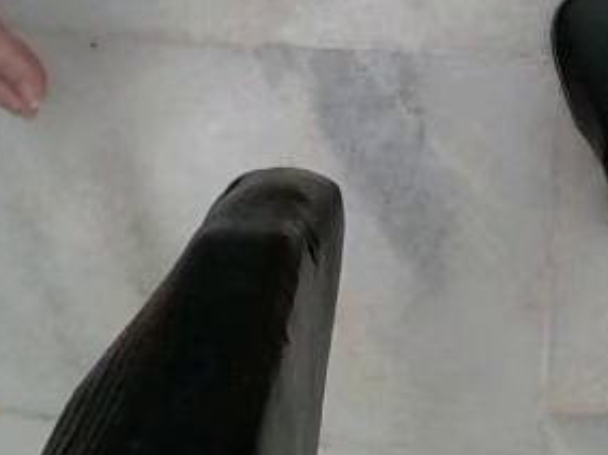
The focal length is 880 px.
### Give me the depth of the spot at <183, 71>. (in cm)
66.2 cm

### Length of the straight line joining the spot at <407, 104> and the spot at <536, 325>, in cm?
19.2 cm

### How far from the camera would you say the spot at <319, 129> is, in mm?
647 mm

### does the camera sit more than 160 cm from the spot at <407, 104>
no

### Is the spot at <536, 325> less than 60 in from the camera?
yes

